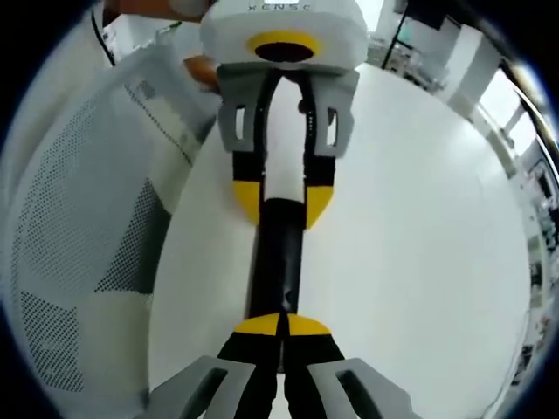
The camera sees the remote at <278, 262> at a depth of 5.8 in.
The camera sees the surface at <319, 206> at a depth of 5.8 in.
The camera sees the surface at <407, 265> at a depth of 6.6 in.
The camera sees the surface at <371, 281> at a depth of 6.3 in.
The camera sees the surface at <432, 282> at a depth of 6.3 in.
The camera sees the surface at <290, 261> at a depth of 5.9 in.
